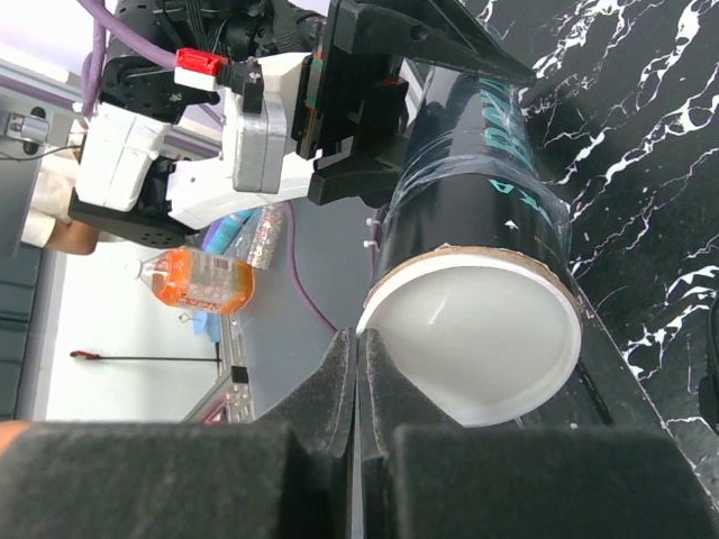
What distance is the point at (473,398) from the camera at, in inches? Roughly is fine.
It's roughly 6 inches from the lens.
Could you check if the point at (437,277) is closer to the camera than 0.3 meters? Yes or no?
yes
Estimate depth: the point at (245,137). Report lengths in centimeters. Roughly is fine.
23 centimeters or so.
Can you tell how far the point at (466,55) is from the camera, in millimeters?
Roughly 268 millimeters from the viewpoint.
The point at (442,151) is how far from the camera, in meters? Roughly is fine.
It's roughly 0.19 meters from the lens.
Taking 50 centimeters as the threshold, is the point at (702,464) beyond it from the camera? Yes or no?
no
